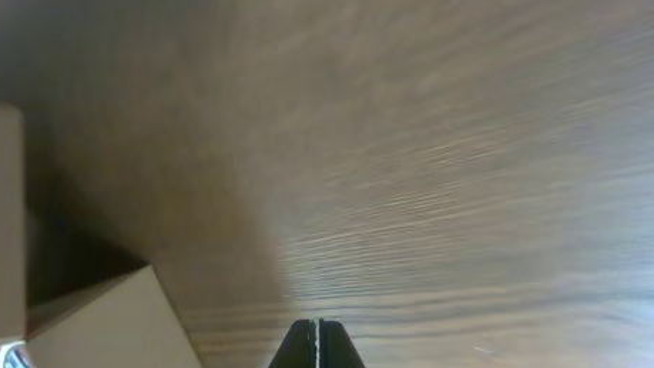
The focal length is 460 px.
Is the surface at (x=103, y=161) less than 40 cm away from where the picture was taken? yes
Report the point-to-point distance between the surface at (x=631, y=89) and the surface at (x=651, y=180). approx. 4.2 cm
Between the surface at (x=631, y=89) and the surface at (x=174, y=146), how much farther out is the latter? approx. 9.8 cm
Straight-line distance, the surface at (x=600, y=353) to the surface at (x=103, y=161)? approx. 32.8 cm
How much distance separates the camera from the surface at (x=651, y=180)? approx. 20.8 cm
